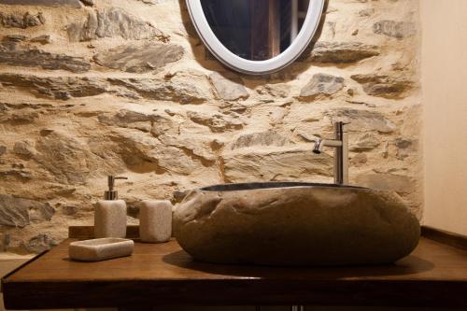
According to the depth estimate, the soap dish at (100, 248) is 1.42 m from the camera.
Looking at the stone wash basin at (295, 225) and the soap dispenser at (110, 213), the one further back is the soap dispenser.
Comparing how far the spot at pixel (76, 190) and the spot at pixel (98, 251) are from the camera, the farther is the spot at pixel (76, 190).
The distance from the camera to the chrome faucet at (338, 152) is 1.69 m.
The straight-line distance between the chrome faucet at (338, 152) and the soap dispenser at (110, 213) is 0.57 m.
